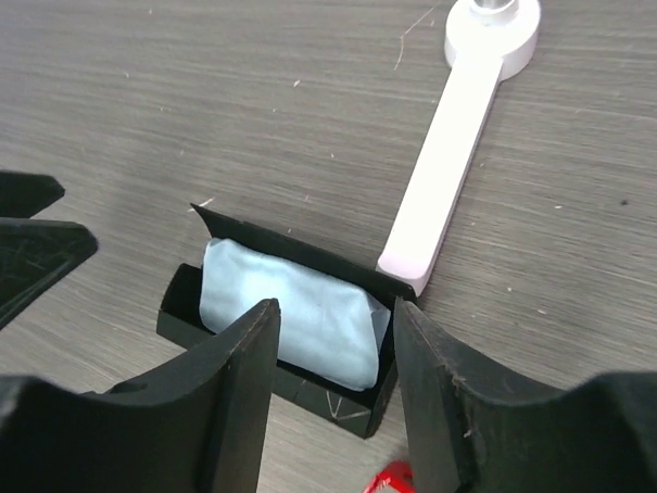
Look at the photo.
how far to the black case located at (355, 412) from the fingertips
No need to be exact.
11 cm
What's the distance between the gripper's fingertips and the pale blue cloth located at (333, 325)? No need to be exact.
12 cm
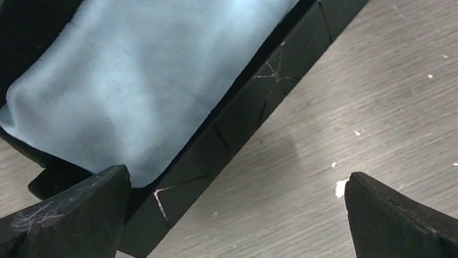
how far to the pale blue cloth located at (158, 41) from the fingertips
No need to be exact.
6 cm
